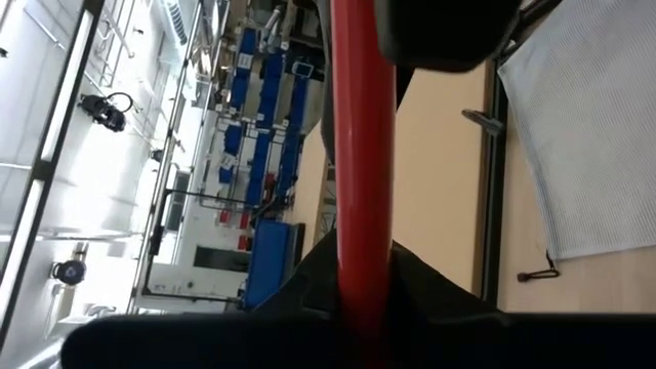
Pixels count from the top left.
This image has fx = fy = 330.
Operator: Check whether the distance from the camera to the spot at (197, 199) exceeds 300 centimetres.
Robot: Yes
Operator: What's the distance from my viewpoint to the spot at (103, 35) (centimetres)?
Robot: 422.3
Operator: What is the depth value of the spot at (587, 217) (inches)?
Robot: 15.6
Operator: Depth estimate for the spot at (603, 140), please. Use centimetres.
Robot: 39.2
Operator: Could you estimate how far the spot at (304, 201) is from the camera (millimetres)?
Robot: 1944
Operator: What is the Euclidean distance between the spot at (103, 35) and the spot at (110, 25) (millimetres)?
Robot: 197
